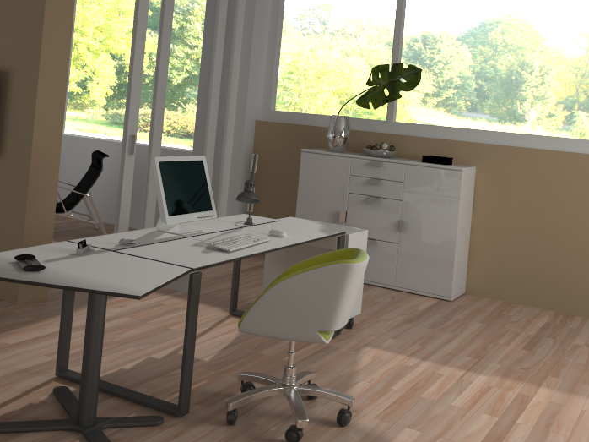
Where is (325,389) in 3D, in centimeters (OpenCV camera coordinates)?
(15, 79, 371)

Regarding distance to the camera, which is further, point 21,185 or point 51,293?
point 51,293

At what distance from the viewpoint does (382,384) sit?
4.26 metres

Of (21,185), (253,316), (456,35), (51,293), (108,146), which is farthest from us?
(108,146)

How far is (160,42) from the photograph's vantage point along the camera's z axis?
20.1 feet

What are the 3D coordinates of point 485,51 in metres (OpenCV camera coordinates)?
(1.67, -1.47, 6.29)

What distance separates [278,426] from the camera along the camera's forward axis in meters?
3.63

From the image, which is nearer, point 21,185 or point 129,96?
point 21,185

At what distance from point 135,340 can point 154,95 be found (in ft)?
7.57

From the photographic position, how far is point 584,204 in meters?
5.92

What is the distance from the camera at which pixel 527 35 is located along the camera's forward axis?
609 centimetres

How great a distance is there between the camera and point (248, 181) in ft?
14.5

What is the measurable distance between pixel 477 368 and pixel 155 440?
2.09m

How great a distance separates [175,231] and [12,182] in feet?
4.90

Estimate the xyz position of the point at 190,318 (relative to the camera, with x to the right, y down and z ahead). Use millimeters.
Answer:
(-477, 437, 3571)

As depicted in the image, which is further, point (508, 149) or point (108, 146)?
point (108, 146)

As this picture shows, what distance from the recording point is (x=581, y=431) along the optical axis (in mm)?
3821

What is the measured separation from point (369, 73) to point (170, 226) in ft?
10.2

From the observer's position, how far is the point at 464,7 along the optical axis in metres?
6.33

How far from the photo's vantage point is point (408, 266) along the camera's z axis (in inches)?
249

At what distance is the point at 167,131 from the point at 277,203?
4.75 feet

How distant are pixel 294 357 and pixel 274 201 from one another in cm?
296

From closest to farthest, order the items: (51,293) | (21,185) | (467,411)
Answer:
(467,411)
(21,185)
(51,293)
